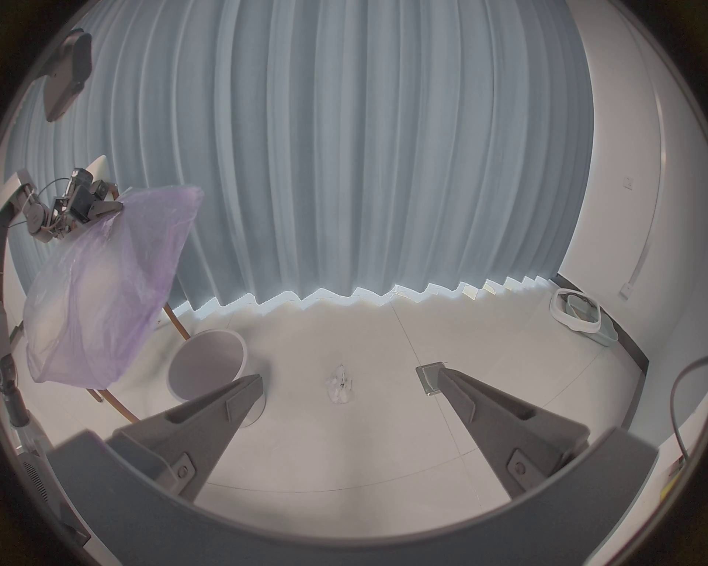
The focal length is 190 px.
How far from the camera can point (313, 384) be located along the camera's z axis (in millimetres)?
589

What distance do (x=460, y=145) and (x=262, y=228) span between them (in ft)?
2.926

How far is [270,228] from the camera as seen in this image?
0.759 metres

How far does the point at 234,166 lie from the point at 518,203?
130.0cm

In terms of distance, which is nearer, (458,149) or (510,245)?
(458,149)

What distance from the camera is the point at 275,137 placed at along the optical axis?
22.04 inches

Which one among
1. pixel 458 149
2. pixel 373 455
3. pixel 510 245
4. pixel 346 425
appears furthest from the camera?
pixel 510 245

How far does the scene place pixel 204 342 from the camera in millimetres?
448

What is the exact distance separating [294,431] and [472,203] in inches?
43.93

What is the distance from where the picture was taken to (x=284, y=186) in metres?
0.636

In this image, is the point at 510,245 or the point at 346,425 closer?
the point at 346,425

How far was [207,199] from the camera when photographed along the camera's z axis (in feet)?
1.973

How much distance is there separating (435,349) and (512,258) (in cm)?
80.1

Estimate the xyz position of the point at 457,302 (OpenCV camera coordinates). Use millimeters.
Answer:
(565, 96, 963)

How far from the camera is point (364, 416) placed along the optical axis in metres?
0.501

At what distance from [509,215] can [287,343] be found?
3.997 ft

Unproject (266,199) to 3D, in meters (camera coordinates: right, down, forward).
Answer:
(-0.354, -0.343, 0.685)

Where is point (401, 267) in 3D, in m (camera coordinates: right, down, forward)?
(0.236, -0.087, 0.940)

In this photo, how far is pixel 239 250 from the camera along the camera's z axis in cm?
77.6

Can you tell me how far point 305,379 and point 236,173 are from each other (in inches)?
29.77

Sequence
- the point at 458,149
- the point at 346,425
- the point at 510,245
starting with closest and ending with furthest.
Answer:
1. the point at 346,425
2. the point at 458,149
3. the point at 510,245

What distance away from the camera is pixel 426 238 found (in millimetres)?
842
